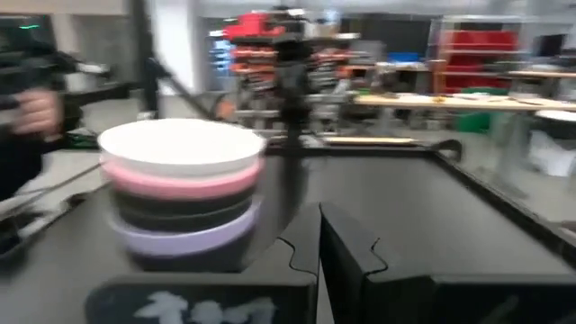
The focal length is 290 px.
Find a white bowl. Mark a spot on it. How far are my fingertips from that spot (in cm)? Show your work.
Where the fingertips would meet: pixel (317, 212), depth: about 10.9 cm
White bowl: pixel (171, 148), depth: about 26.5 cm
Forward = object depth - fingertip depth = 26.5 - 10.9 = 15.6 cm
Right of the fingertips: about -11.8 cm
Down from the fingertips: about -3.2 cm
Total distance = sqrt(forward^2 + right^2 + down^2) = sqrt(15.6^2 + (-11.8)^2 + (-3.2)^2) = 19.8 cm
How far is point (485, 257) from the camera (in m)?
0.367
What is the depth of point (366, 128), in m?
3.257
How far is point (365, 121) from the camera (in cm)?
324.2
